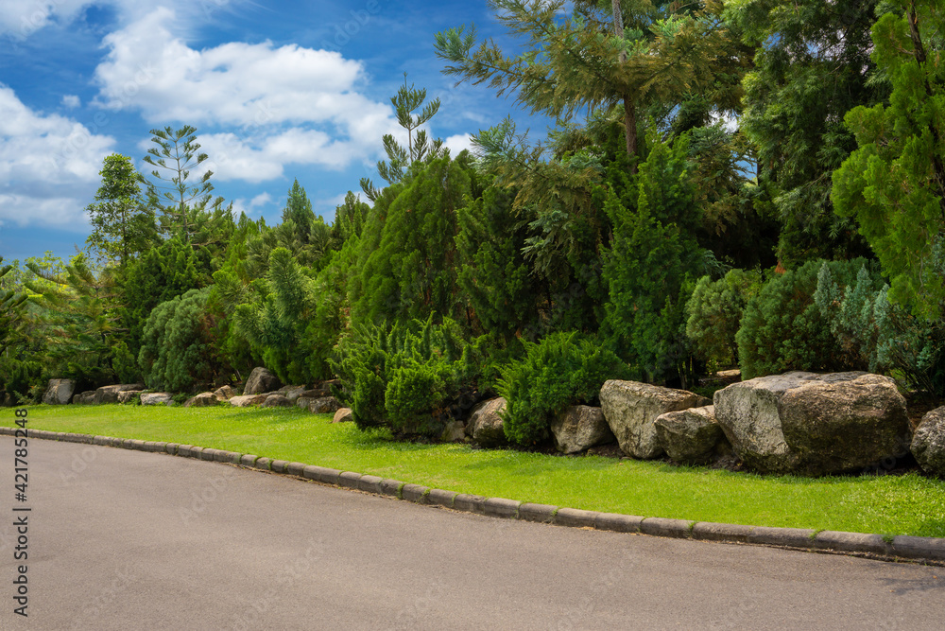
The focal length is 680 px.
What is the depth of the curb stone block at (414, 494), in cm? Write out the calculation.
Edge pixels: (401, 489), (427, 494)
True span ≈ 32.2 cm
Apparent span = √((427 - 401)² + (494 - 489)²) = 26 px
Distance from the camera = focal length · true span / apparent span = 680 · 32.2 / 26 = 842.2 cm
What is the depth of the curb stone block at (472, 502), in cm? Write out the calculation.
Edge pixels: (454, 500), (483, 504)
True span ≈ 33.4 cm
Apparent span = √((483 - 454)² + (504 - 500)²) = 29 px
Distance from the camera = focal length · true span / apparent span = 680 · 33.4 / 29 = 783.2 cm
